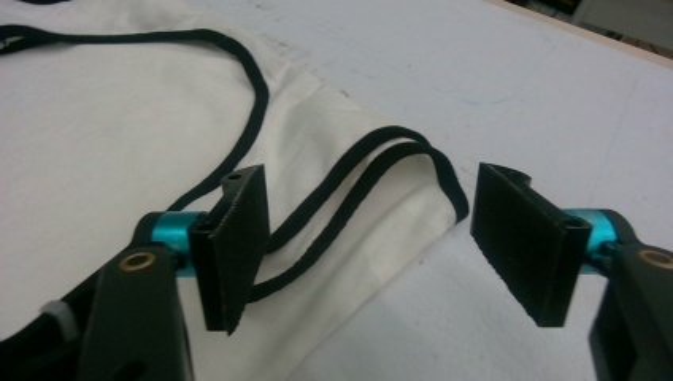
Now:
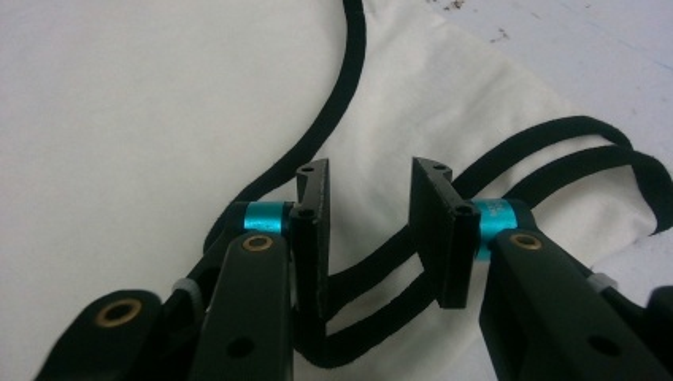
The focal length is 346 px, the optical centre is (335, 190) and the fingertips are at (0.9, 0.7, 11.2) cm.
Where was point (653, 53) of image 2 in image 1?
[458, 93]
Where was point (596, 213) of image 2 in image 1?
[423, 206]
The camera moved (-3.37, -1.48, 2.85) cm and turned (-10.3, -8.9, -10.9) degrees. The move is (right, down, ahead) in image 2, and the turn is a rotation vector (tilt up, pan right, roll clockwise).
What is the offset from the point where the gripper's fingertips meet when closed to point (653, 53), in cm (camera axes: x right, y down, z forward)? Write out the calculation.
Match in image 1: (458, 93)
Lens distortion: small
Without the rotation = (458, 93) rotated by (10.3, 8.9, 10.9) degrees = (559, 46)
Parallax in x = 559 - 653 = -94 px
Pixels from centre = 559 - 335 = 224 px
Depth = (focal length * move right - pixels from centre * move ahead) / parallax = (346 * (-3.37) - 224 * 2.85) / (-94) = (-1166.02 - 638.4) / (-94) = -1804.42 / (-94) = 19.2 cm
Right of the camera = (x - centre x) * depth / focal length = (653 - 335) * 19.2 / 346 = 17.6 cm
Down from the camera = (y - centre y) * depth / focal length = (53 - 190) * 19.2 / 346 = -7.6 cm
From the fingertips = (right, down, depth) - fingertips = (17.6, -7.6, 19.2) - (0.9, 0.7, 11.2) = (16.7, -8.3, 8.0) cm
Would closing now pinch that exact spot? no
